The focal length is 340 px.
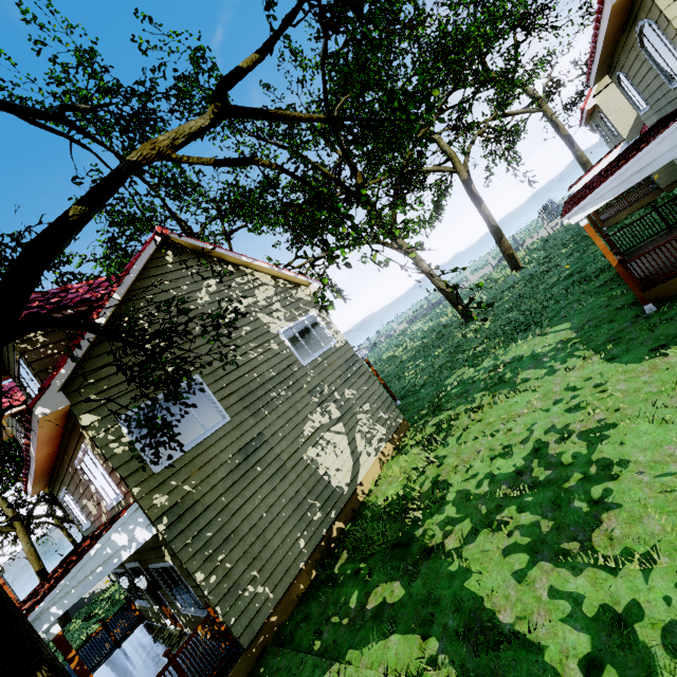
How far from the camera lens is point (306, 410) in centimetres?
996

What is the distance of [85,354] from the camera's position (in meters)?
7.14

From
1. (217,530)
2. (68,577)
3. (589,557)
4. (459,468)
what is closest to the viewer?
(589,557)

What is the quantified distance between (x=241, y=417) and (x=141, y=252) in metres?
5.00

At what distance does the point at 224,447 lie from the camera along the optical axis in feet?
26.3

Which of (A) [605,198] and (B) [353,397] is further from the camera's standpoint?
(B) [353,397]

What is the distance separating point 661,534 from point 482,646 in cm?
246

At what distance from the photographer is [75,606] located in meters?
22.1

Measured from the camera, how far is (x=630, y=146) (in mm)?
10539

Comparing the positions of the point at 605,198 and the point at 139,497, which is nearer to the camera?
the point at 139,497

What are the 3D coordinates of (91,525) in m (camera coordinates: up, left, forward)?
(-5.61, 7.42, 10.17)

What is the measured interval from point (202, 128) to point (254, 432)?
695cm

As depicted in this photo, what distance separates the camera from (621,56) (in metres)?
10.0

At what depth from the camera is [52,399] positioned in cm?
623

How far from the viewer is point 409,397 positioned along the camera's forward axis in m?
16.0

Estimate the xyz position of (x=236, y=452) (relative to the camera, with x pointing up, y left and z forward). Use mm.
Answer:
(-2735, 2455, 8141)

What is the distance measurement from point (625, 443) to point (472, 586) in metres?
3.27

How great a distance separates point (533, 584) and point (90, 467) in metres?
8.78

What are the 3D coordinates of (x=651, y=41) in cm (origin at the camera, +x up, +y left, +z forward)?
(692, -729, 790)

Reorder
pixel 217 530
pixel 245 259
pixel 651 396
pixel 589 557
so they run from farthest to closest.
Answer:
pixel 245 259 > pixel 217 530 > pixel 651 396 > pixel 589 557

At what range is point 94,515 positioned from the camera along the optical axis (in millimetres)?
9297

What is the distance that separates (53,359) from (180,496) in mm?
3955

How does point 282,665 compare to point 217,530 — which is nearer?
point 282,665
